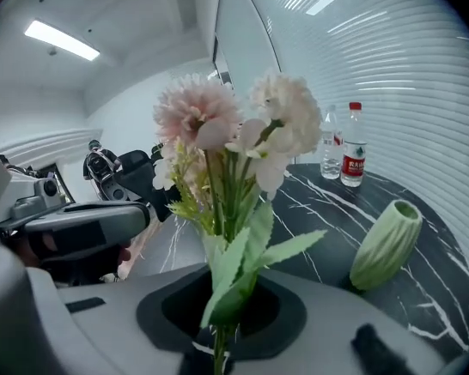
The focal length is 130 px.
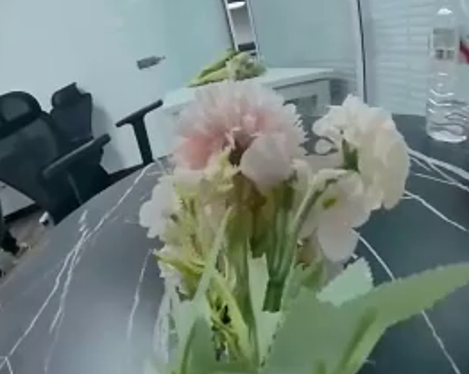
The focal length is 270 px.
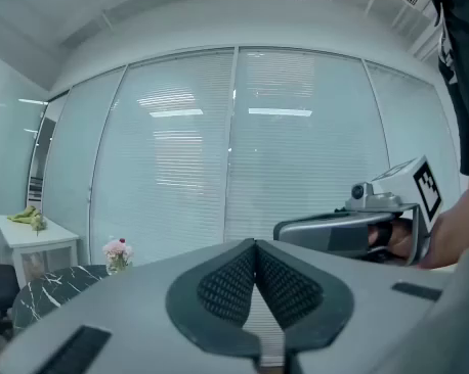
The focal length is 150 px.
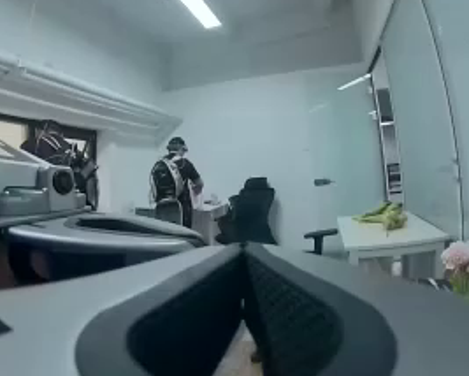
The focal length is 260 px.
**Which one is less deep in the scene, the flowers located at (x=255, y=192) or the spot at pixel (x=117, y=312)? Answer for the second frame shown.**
The flowers located at (x=255, y=192).

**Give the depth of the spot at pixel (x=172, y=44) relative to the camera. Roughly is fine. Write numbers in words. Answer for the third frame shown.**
One hundred five centimetres.

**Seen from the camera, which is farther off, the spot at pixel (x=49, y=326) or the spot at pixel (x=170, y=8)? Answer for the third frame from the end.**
The spot at pixel (x=170, y=8).

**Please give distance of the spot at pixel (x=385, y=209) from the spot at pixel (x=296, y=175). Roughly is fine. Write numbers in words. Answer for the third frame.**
Seventy-six centimetres.

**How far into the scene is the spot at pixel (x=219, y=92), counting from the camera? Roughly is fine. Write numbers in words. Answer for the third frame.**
Ninety-six centimetres.

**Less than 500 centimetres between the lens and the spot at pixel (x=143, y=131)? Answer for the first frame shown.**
Yes.

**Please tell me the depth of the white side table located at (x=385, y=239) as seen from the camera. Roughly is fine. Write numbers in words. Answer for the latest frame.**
One hundred forty-eight centimetres.

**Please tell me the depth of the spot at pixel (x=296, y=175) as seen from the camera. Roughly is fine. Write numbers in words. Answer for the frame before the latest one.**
Eighty-four centimetres.

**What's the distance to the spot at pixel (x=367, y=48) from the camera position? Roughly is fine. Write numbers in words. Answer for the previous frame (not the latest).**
Seventy-seven centimetres.

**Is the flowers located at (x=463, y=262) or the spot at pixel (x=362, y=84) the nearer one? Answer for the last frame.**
The flowers located at (x=463, y=262).

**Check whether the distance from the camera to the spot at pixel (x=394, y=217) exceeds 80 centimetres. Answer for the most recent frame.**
Yes.

